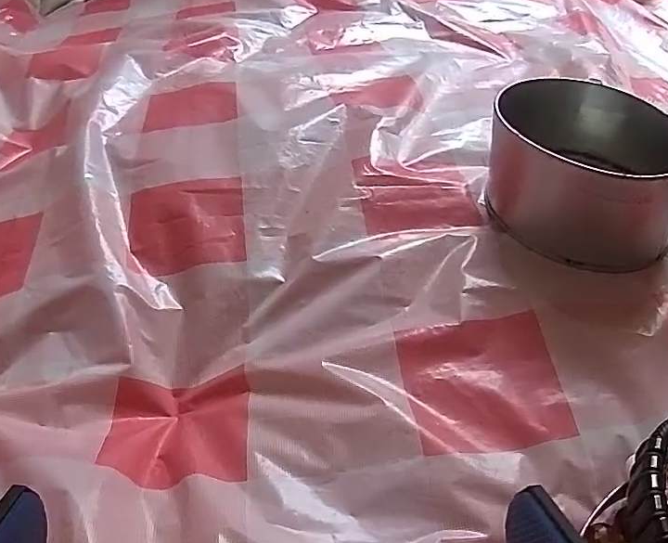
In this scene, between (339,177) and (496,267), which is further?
(339,177)

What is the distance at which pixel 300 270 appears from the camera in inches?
9.48

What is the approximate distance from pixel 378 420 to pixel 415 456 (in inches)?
0.71

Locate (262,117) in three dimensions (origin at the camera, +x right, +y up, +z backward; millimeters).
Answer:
(-40, 89, -320)

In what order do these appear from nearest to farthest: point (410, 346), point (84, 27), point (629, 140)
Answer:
point (410, 346), point (629, 140), point (84, 27)

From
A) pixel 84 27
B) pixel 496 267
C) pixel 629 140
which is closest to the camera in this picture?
pixel 496 267

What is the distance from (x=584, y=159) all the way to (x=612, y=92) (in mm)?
40

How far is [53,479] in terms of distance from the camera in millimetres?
156

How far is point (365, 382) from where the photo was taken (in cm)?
19.8

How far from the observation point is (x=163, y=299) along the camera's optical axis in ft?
0.77

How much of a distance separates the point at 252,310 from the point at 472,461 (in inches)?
4.19

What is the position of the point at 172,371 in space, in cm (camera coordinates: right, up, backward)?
(-6.3, -3.9, -21.6)

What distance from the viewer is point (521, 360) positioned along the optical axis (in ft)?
0.66

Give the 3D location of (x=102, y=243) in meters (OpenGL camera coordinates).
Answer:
(-0.105, 0.014, -0.247)

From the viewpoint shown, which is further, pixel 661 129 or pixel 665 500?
pixel 661 129

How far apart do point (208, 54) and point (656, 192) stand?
321 mm

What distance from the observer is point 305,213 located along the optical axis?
263 mm

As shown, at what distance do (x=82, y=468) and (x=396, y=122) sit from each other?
24.2 centimetres

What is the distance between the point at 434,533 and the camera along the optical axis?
155 mm

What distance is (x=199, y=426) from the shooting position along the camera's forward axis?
0.19m

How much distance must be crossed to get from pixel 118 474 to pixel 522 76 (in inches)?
14.18

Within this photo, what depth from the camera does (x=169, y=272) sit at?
244 mm

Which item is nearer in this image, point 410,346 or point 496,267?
point 410,346
